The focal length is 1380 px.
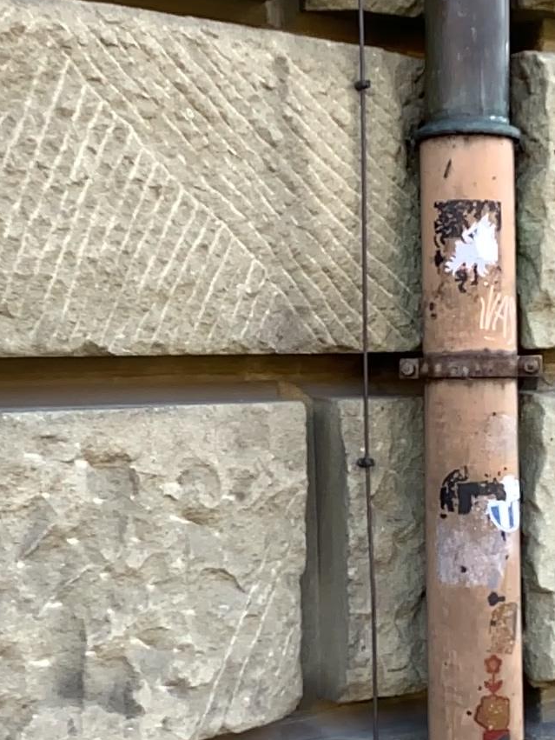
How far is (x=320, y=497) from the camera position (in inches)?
76.4

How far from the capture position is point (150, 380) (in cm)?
185

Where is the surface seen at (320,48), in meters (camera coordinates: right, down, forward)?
(0.06, -0.45, 1.94)

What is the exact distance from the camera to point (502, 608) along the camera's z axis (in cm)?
192

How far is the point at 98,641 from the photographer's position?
1747 mm

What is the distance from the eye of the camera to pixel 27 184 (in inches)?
66.9

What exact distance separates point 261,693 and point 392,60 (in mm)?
919

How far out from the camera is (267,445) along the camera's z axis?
6.24ft

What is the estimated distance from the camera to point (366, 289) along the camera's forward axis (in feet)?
6.53

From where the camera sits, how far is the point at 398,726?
6.75 feet

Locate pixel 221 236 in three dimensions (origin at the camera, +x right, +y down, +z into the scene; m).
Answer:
(-0.07, -0.18, 1.85)

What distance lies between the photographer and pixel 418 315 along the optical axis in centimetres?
200

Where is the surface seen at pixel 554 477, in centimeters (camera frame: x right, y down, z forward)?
(40, 16, 198)
